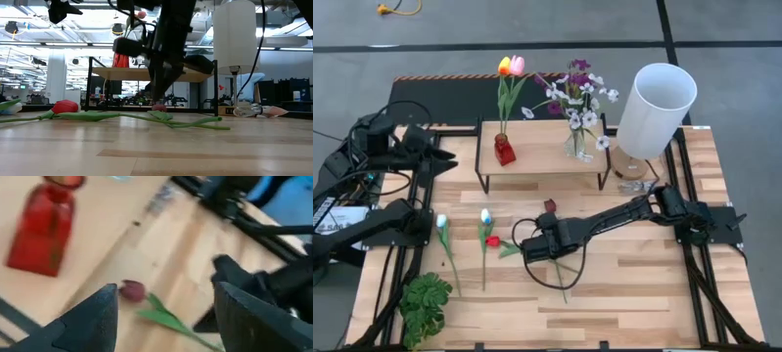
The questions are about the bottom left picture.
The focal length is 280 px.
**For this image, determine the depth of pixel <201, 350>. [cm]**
Approximately 51.7 centimeters

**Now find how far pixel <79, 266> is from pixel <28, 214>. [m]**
Approximately 0.091 meters

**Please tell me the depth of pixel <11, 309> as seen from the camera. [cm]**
Approximately 21.8 centimeters

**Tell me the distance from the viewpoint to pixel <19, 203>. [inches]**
Approximately 12.5 inches

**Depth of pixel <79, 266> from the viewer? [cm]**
Approximately 30.9 centimeters

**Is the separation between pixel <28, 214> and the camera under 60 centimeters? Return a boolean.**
True

